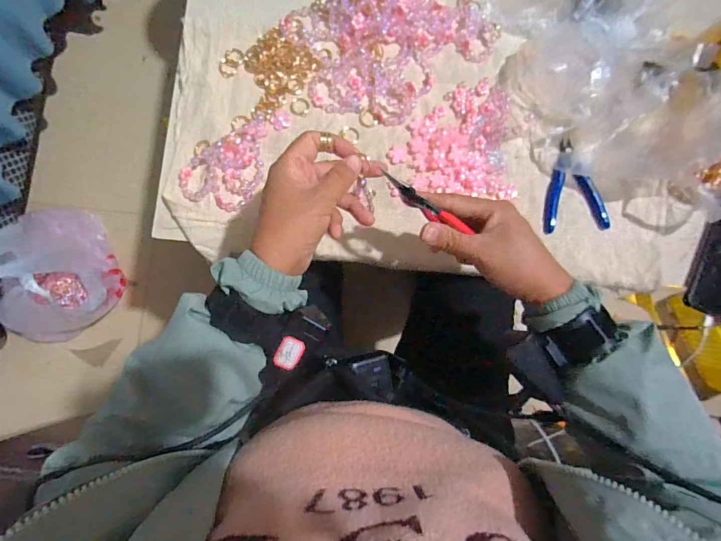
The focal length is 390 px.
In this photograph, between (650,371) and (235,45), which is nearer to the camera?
(650,371)

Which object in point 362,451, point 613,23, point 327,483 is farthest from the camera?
point 613,23

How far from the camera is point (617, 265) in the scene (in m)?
0.49

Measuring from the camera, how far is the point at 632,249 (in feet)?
1.60

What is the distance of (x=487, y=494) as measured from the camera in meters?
0.26

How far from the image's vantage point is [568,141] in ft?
1.62

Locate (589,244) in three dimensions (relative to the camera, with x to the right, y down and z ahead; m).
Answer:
(0.285, -0.033, 0.486)

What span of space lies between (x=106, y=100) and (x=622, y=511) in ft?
4.13

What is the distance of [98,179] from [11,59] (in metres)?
0.29

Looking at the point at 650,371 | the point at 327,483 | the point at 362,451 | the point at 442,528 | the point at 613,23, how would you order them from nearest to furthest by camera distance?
the point at 442,528
the point at 327,483
the point at 362,451
the point at 650,371
the point at 613,23

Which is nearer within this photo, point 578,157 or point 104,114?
point 578,157

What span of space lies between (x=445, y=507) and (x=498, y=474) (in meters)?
0.07

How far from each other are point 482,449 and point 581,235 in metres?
0.31

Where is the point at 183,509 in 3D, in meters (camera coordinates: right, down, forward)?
(-0.099, 0.133, 0.219)

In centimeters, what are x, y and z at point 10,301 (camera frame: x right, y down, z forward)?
(-70.6, 6.3, 78.9)

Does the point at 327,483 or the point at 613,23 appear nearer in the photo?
the point at 327,483

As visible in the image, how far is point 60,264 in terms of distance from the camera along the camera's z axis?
784 millimetres

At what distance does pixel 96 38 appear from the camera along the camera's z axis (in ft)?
3.33

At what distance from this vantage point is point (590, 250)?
1.591 ft

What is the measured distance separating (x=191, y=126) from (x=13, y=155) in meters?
0.65

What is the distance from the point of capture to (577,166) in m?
0.48

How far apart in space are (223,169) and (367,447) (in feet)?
1.13

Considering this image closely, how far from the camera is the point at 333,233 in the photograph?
1.153 feet
